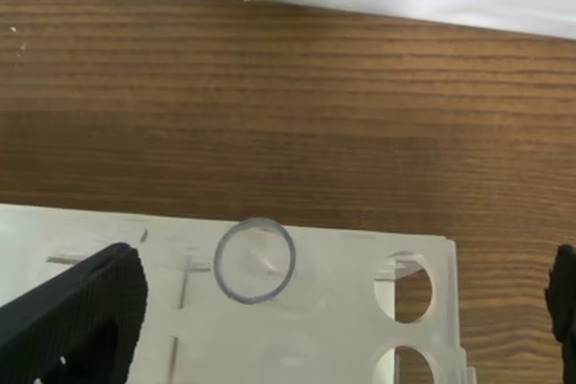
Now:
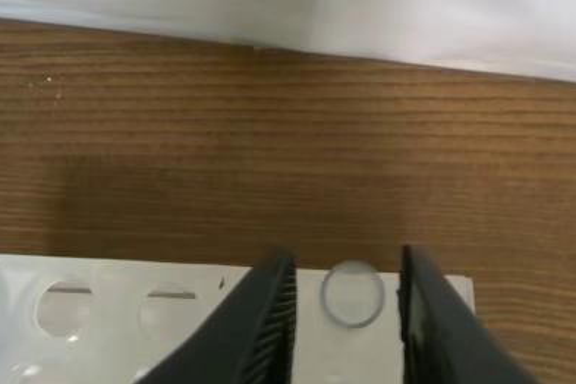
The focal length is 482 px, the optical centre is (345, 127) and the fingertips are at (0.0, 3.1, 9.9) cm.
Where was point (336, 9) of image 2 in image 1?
out of view
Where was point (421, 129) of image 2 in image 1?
[427, 88]
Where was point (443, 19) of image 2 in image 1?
out of view
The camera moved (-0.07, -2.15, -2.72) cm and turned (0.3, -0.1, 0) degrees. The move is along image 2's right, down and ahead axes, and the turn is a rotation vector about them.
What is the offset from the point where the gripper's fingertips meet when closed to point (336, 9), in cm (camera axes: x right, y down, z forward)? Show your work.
Same point in image 1: out of view, so can't triangulate
Depth by eye ≈ 27.7 cm
Right of the camera = (x − centre x) × depth ÷ focal length = (336 − 345) × 27.7 ÷ 482 = -0.5 cm
Down from the camera = (y − centre y) × depth ÷ focal length = (9 − 127) × 27.7 ÷ 482 = -6.8 cm
From the fingertips = (right, down, depth) − fingertips = (-0.5, -6.8, 27.7) − (0.0, 3.1, 9.9) = (-0.5, -9.9, 17.8) cm
Between the fingers? no
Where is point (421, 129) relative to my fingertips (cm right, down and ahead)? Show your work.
Same point in image 1: (427, 88)
Lens distortion: small
Without the rotation = (427, 88) rotated by (-0.3, 0.1, 0) degrees = (428, 91)
Shift in y = 91 − 129 = -38 px
Pixels from centre = 91 − 127 = -36 px
Depth = (focal length × move down − pixels from centre × move ahead) ÷ shift = (482 × (-2.15) − (-36) × (-2.72)) ÷ (-38) = (-1036.3 − 97.92) ÷ (-38) = -1134.22 ÷ (-38) = 29.8 cm
Right of the camera = (x − centre x) × depth ÷ focal length = (421 − 345) × 29.8 ÷ 482 = 4.7 cm
Down from the camera = (y − centre y) × depth ÷ focal length = (129 − 127) × 29.8 ÷ 482 = 0.1 cm
From the fingertips = (right, down, depth) − fingertips = (4.7, 0.1, 29.8) − (0.0, 3.1, 9.9) = (4.7, -3.0, 19.9) cm
Between the fingers? no
